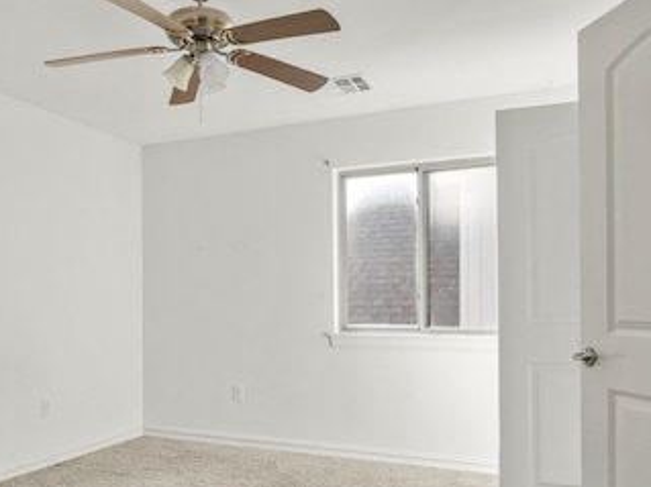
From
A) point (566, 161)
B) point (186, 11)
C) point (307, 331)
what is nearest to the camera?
point (186, 11)

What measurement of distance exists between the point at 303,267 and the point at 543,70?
1990 millimetres

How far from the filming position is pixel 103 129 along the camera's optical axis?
4.64 m

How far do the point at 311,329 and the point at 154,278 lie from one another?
1.44 metres

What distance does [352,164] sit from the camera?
454 centimetres

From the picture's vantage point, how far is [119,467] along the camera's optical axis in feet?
12.8

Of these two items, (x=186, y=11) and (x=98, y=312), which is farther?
(x=98, y=312)

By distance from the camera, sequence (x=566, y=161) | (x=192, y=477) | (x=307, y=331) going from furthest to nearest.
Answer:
(x=307, y=331)
(x=192, y=477)
(x=566, y=161)

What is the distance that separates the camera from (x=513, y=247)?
300cm

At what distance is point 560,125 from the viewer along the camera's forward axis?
9.69ft

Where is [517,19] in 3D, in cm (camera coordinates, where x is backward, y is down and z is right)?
(-312, -104, 88)

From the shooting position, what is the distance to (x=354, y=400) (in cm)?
436

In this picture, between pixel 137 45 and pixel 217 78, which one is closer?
pixel 217 78

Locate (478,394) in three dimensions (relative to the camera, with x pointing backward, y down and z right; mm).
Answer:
(-4052, 988, 977)

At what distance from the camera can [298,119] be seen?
15.0 ft

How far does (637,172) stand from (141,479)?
3119 millimetres

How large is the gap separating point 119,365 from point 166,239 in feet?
3.54

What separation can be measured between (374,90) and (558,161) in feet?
4.72

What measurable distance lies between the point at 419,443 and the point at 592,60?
2.79 m

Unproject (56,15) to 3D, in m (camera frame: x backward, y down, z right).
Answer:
(-2.82, -1.02, -1.22)

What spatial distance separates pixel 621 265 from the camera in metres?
1.98

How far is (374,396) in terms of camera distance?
4.30m
